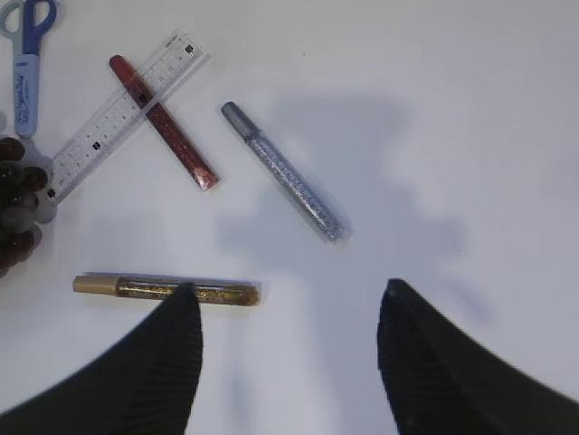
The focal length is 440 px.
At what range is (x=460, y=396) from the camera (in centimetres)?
6.9

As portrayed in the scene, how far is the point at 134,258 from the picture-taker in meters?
0.321

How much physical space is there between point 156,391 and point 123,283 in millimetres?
240

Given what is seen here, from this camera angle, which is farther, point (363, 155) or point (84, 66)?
point (84, 66)

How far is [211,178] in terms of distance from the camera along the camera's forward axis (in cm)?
31.9

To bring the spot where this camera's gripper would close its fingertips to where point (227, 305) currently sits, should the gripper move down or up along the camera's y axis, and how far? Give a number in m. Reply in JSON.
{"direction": "down", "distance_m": 0.048}

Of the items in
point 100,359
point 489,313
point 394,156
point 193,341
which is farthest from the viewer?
point 394,156

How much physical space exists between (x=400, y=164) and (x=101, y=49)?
0.253m

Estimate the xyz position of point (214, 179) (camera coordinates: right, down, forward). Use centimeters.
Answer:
(-5.5, -1.5, 32.0)

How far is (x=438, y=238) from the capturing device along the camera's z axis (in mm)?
303

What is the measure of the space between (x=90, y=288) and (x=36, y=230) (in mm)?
69

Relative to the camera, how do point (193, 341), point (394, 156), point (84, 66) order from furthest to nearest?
1. point (84, 66)
2. point (394, 156)
3. point (193, 341)

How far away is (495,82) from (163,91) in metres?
0.242

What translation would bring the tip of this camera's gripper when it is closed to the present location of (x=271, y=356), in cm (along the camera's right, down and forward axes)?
(-1.2, 7.9, 17.8)

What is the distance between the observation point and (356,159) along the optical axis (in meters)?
0.320

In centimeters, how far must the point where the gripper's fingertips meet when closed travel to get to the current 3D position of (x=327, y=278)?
18.8

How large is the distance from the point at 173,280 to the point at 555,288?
0.837ft

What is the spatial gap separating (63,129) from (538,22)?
0.365 m

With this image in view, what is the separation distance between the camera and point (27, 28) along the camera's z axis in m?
0.363

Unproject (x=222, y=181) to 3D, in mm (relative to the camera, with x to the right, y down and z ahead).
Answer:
(-51, -14, 327)

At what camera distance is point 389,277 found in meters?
0.301

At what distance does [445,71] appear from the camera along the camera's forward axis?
1.068 ft

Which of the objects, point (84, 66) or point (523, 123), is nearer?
point (523, 123)

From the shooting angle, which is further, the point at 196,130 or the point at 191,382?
the point at 196,130

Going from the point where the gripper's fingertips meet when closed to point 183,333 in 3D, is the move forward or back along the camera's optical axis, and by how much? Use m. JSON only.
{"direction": "back", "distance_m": 0.021}

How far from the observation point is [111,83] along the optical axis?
352mm

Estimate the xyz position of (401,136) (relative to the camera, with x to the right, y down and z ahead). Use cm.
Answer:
(7.9, -4.6, 32.0)
